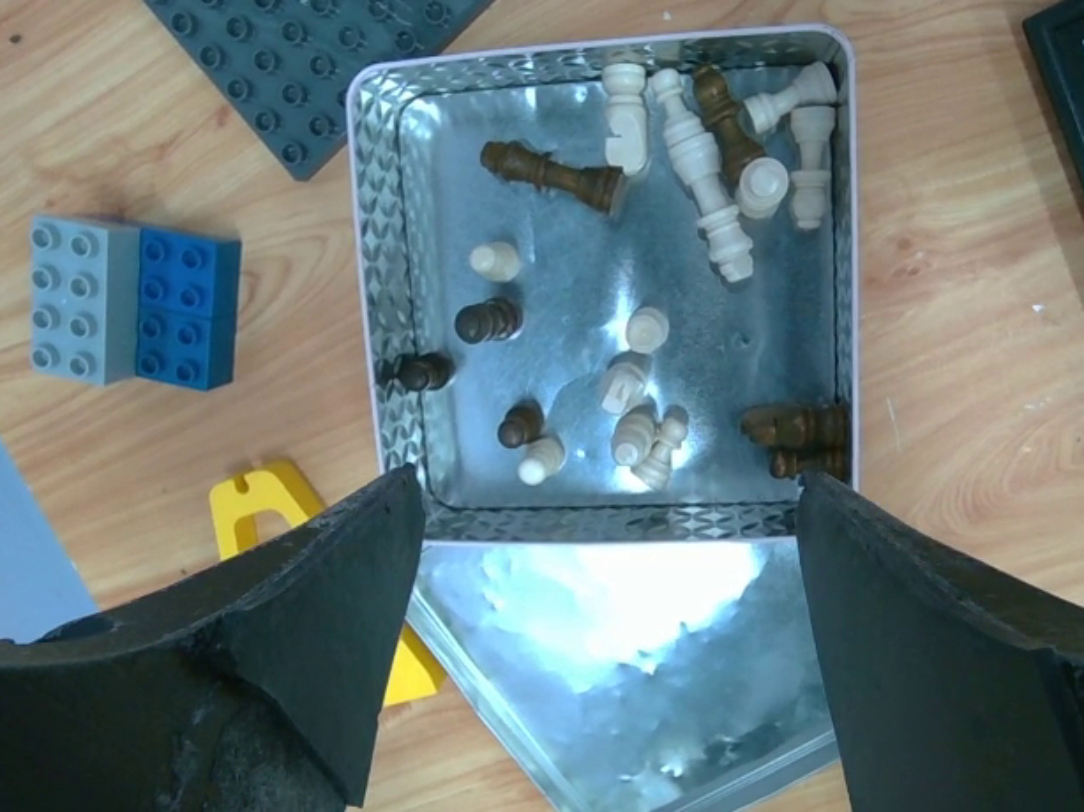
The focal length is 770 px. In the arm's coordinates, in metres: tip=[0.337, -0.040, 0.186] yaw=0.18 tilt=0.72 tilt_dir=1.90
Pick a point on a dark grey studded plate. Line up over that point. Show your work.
Dark grey studded plate: pixel (281, 48)
Spot straight below the gripper: (663, 365)
Error right in the picture ~ -0.153 m
Error up in the picture ~ 0.122 m
Picture right, in the arm's axes = (cos(yaw), sin(yaw)) = (cos(0.18), sin(0.18)) = (0.984, 0.179)
Picture up, in the arm's axes = (-sin(yaw), cos(yaw)) = (-0.179, 0.984)
Move = error right * picture right + error up * picture up = -0.153 * (0.984, 0.179) + 0.122 * (-0.179, 0.984) = (-0.172, 0.093) m
New position = tip + move = (0.337, -0.040) + (-0.172, 0.093) = (0.165, 0.053) m
Distance to move = sqrt((-0.172)**2 + 0.093**2) = 0.196 m
Lined up to begin with (within 0.02 m)? 0.196 >= 0.02, so no
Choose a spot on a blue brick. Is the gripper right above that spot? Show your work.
Blue brick: pixel (188, 343)
Spot straight below the gripper: (663, 365)
Error right in the picture ~ -0.198 m
Error up in the picture ~ 0.006 m
Picture right, in the arm's axes = (cos(yaw), sin(yaw)) = (cos(0.18), sin(0.18)) = (0.984, 0.179)
Picture up, in the arm's axes = (-sin(yaw), cos(yaw)) = (-0.179, 0.984)
Move = error right * picture right + error up * picture up = -0.198 * (0.984, 0.179) + 0.006 * (-0.179, 0.984) = (-0.196, -0.030) m
New position = tip + move = (0.337, -0.040) + (-0.196, -0.030) = (0.141, -0.070) m
Distance to move = sqrt((-0.196)**2 + (-0.030)**2) = 0.198 m
Lined up (within 0.02 m)? 0.198 >= 0.02, so no
